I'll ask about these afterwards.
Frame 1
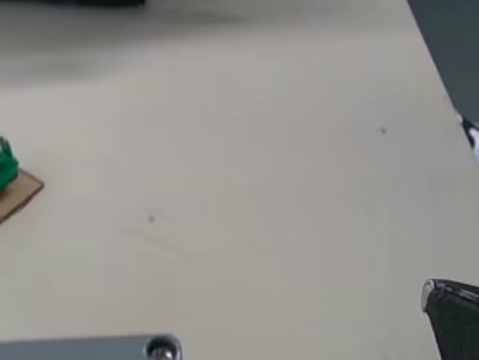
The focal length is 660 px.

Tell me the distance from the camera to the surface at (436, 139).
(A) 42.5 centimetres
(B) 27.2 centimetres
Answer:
B
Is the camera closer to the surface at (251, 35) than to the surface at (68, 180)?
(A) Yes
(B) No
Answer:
B
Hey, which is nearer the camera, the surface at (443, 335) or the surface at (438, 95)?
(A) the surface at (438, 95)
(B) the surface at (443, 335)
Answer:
B
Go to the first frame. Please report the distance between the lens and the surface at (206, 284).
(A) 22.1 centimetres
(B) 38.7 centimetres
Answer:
A
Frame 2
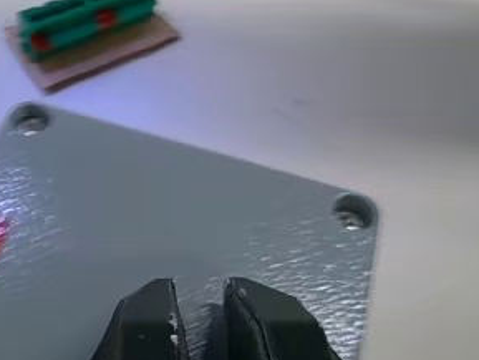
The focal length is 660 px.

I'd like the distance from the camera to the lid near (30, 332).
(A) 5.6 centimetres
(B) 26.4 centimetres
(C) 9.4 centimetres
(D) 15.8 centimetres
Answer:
C
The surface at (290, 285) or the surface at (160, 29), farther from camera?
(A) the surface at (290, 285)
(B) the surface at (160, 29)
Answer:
B
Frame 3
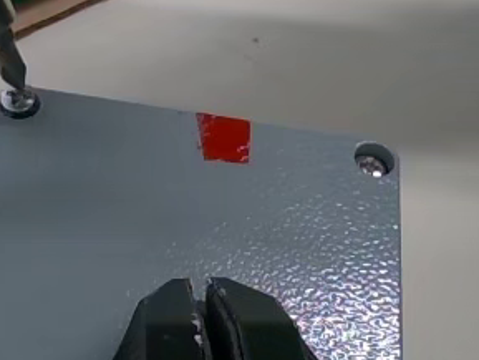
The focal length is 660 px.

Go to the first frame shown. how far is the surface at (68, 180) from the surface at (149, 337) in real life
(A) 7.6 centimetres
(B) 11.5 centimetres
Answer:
B
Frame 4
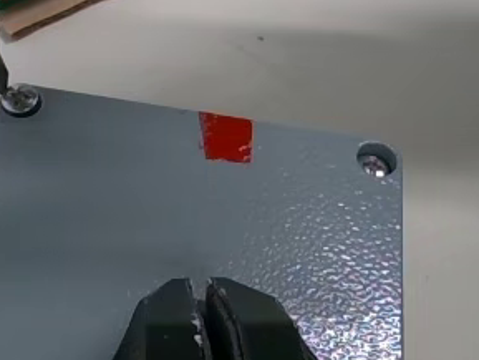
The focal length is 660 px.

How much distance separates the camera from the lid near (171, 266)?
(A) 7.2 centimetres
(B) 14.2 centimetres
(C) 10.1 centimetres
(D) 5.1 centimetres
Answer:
C
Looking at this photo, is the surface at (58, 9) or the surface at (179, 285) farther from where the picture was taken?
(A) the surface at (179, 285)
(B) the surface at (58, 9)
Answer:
B
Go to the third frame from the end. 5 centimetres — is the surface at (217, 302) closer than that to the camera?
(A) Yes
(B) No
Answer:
B
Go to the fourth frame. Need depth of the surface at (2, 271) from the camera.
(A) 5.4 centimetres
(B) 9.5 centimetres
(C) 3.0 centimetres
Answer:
B
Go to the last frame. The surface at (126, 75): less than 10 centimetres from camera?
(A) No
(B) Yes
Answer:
A
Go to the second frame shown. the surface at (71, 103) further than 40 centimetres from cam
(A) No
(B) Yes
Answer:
A
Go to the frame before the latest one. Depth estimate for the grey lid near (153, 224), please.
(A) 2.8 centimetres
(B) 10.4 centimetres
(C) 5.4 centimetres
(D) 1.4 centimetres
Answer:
B
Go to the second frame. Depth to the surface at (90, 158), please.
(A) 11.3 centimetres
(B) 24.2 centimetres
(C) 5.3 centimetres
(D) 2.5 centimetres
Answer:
A
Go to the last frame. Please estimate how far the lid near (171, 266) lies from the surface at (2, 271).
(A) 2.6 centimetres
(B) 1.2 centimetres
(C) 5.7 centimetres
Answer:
A
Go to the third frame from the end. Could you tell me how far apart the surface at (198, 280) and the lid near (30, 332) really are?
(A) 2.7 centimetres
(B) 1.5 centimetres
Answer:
A
